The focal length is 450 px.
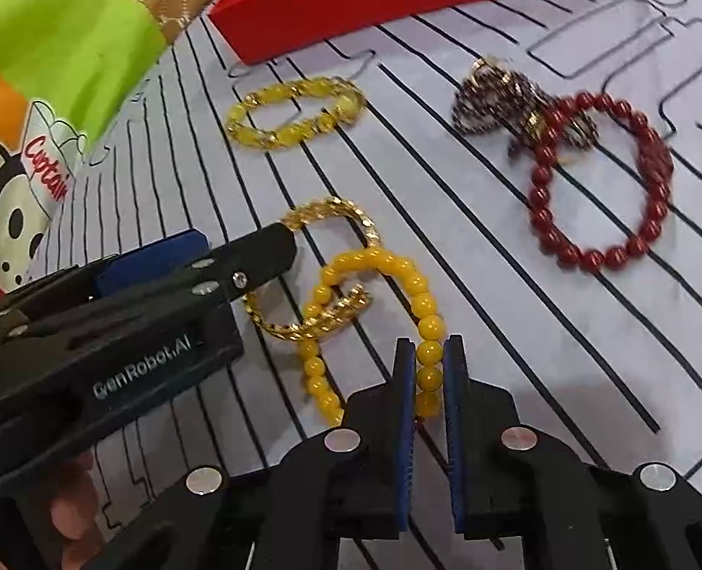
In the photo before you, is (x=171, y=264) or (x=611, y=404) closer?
(x=611, y=404)

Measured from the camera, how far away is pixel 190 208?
23.3 cm

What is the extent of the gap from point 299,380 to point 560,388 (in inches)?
3.50

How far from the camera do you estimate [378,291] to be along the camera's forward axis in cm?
15.9

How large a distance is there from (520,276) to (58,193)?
1.364 feet

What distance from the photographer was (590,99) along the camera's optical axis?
13.5cm

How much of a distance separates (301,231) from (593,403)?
0.427ft

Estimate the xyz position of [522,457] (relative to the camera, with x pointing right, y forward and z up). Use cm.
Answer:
(2.7, 6.6, -2.9)

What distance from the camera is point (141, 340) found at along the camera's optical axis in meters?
0.089

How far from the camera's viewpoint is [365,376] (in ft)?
0.487

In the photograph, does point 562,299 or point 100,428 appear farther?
point 562,299

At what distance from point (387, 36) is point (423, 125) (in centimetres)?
8.1

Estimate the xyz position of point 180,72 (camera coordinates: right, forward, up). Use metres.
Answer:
(-0.149, 0.325, 0.170)

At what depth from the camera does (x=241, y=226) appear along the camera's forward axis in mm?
207

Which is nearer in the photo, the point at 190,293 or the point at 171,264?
the point at 190,293

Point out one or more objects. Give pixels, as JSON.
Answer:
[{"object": "gold bangle", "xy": [317, 211]}, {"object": "yellow bead bracelet", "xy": [384, 263]}]

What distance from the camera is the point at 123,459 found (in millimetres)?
184

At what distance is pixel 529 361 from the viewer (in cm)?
12.5
